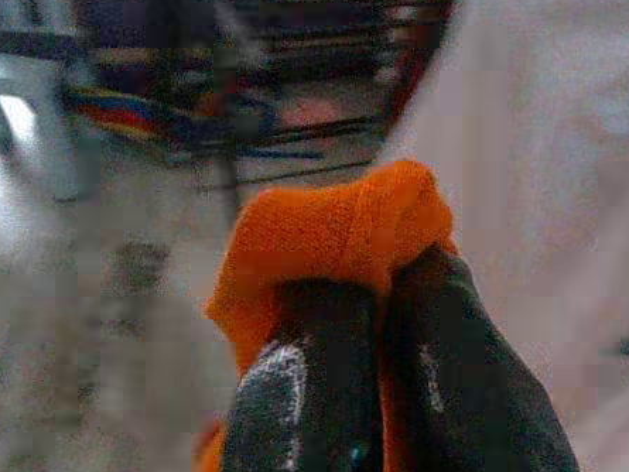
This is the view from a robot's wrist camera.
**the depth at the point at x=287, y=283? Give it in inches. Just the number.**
2.9

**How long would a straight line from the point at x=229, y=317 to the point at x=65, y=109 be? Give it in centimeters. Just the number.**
120.2

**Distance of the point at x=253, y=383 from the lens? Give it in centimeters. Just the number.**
6.4

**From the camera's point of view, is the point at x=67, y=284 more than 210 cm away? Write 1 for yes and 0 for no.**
0

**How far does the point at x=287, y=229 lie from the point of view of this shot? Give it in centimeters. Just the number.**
7.4

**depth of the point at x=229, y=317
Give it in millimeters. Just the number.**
81

